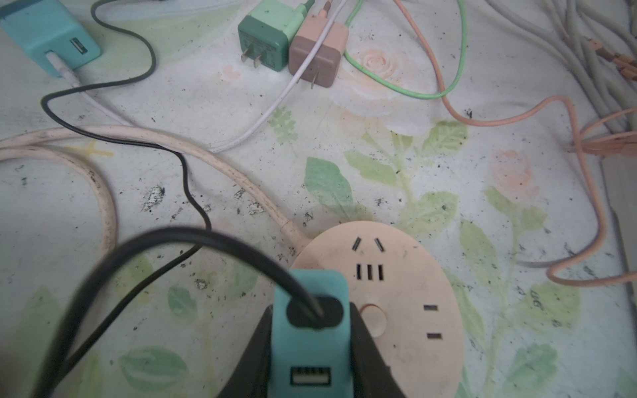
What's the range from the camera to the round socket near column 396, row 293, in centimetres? 12.3 centimetres
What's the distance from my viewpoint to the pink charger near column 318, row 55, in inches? 7.0 inches
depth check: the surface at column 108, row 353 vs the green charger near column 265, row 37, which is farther the green charger near column 265, row 37
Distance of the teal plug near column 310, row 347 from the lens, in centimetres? 7.0 centimetres
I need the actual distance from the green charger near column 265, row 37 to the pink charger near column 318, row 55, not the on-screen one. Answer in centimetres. 4.4 centimetres
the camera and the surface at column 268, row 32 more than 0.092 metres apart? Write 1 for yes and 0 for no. 1
